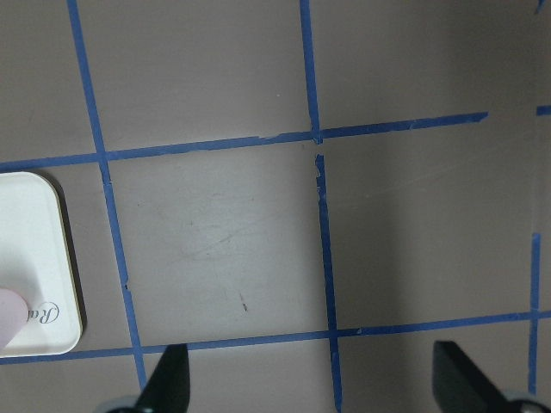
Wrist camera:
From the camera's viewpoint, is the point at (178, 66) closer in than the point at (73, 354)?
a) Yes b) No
a
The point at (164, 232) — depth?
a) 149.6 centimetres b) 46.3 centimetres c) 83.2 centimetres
b
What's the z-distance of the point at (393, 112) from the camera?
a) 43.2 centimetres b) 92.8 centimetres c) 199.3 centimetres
a
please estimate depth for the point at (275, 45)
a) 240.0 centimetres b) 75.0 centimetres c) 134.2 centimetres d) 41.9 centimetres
d
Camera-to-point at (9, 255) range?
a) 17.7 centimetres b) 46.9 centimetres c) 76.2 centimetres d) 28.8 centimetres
b
